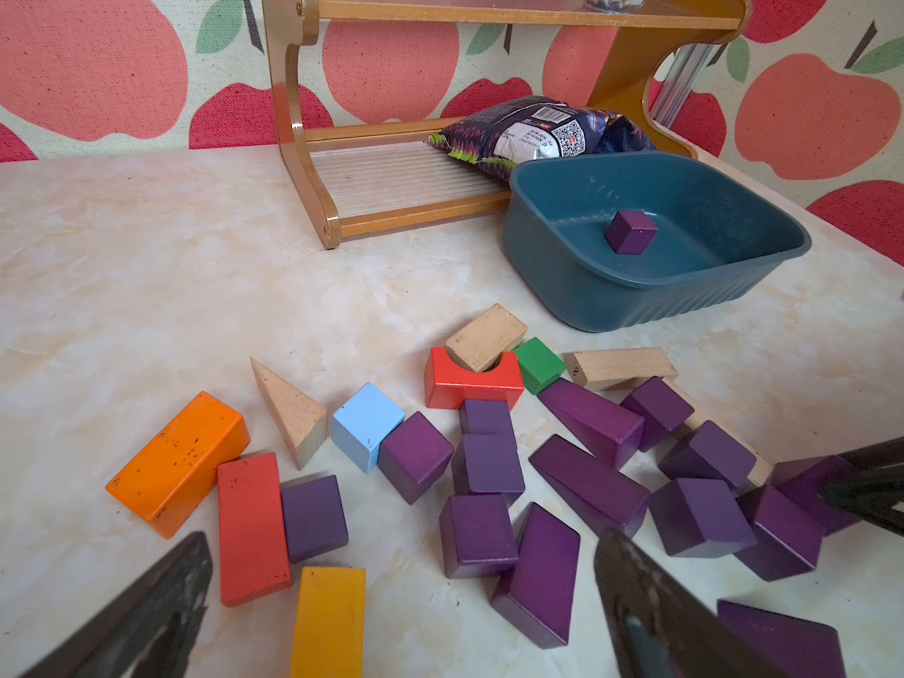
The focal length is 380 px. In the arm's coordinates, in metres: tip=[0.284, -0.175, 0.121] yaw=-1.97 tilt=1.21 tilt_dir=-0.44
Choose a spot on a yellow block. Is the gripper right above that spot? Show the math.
Yellow block: pixel (327, 641)
Going straight down, the gripper lands at: (372, 619)
Error right in the picture ≈ -0.019 m
Error up in the picture ≈ -0.009 m
Picture right, in the arm's axes = (cos(yaw), sin(yaw)) = (cos(-1.97), sin(-1.97)) = (-0.389, -0.921)
Picture up, in the arm's axes = (-sin(yaw), cos(yaw)) = (0.921, -0.389)
Move = error right * picture right + error up * picture up = -0.019 * (-0.389, -0.921) + (-0.009) * (0.921, -0.389) = (-0.001, 0.021) m
Goal = tip + move = (0.284, -0.175) + (-0.001, 0.021) = (0.283, -0.154) m
Length of the move = sqrt((-0.001)^2 + 0.021^2) = 0.021 m
Lined up (within 0.02 m)? 0.021 >= 0.02, so no
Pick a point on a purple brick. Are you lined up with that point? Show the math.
Purple brick: pixel (606, 427)
Going straight down, the gripper lands at: (372, 619)
Error right in the picture ≈ 0.139 m
Error up in the picture ≈ 0.090 m
Picture right, in the arm's axes = (cos(yaw), sin(yaw)) = (cos(-1.97), sin(-1.97)) = (-0.389, -0.921)
Picture up, in the arm's axes = (-sin(yaw), cos(yaw)) = (0.921, -0.389)
Move = error right * picture right + error up * picture up = 0.139 * (-0.389, -0.921) + 0.090 * (0.921, -0.389) = (0.029, -0.163) m
Goal = tip + move = (0.284, -0.175) + (0.029, -0.163) = (0.313, -0.338) m
Length of the move = sqrt(0.029^2 + (-0.163)^2) = 0.166 m
Lined up (within 0.02 m)? 0.166 >= 0.02, so no
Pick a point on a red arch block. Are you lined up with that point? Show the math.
Red arch block: pixel (452, 385)
Going straight down, the gripper lands at: (372, 619)
Error right in the picture ≈ 0.042 m
Error up in the picture ≈ 0.108 m
Picture right, in the arm's axes = (cos(yaw), sin(yaw)) = (cos(-1.97), sin(-1.97)) = (-0.389, -0.921)
Picture up, in the arm's axes = (-sin(yaw), cos(yaw)) = (0.921, -0.389)
Move = error right * picture right + error up * picture up = 0.042 * (-0.389, -0.921) + 0.108 * (0.921, -0.389) = (0.083, -0.081) m
Goal = tip + move = (0.284, -0.175) + (0.083, -0.081) = (0.367, -0.256) m
Length of the move = sqrt(0.083^2 + (-0.081)^2) = 0.116 m
Lined up (within 0.02 m)? 0.116 >= 0.02, so no
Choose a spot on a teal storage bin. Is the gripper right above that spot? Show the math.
Teal storage bin: pixel (723, 238)
Going straight down, the gripper lands at: (372, 619)
Error right in the picture ≈ 0.324 m
Error up in the picture ≈ 0.280 m
Picture right, in the arm's axes = (cos(yaw), sin(yaw)) = (cos(-1.97), sin(-1.97)) = (-0.389, -0.921)
Picture up, in the arm's axes = (-sin(yaw), cos(yaw)) = (0.921, -0.389)
Move = error right * picture right + error up * picture up = 0.324 * (-0.389, -0.921) + 0.280 * (0.921, -0.389) = (0.132, -0.407) m
Goal = tip + move = (0.284, -0.175) + (0.132, -0.407) = (0.416, -0.582) m
Length of the move = sqrt(0.132^2 + (-0.407)^2) = 0.428 m
Lined up (within 0.02 m)? 0.428 >= 0.02, so no
